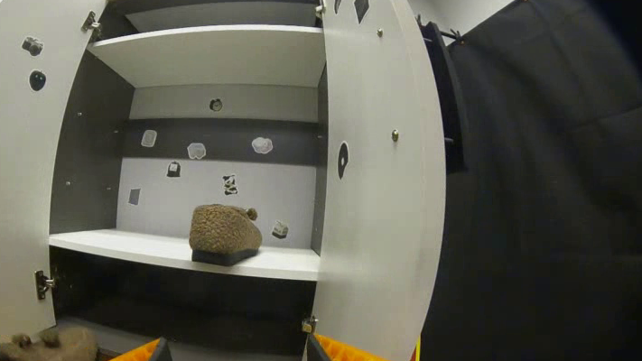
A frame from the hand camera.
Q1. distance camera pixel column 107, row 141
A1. 54.2cm

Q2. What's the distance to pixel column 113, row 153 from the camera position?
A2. 57.6cm

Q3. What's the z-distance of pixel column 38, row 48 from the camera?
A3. 24.8cm

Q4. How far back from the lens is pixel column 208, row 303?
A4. 59.1cm

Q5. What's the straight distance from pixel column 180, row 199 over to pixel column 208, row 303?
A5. 30.7cm

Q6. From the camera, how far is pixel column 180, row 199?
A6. 65.4cm

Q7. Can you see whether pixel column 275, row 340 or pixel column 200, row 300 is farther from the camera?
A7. pixel column 200, row 300

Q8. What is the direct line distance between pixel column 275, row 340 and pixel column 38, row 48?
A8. 76.8cm

